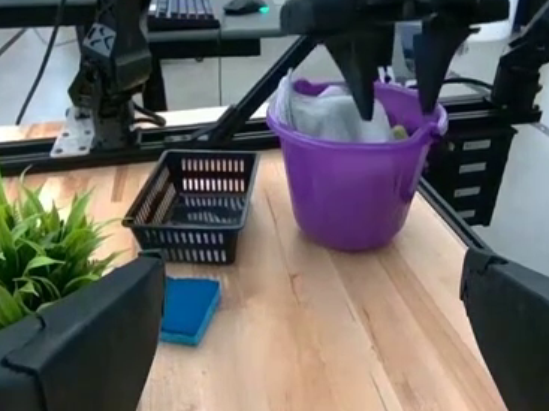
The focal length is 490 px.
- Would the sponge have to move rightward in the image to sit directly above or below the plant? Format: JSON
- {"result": "no"}
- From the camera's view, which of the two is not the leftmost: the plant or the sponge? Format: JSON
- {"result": "the sponge"}
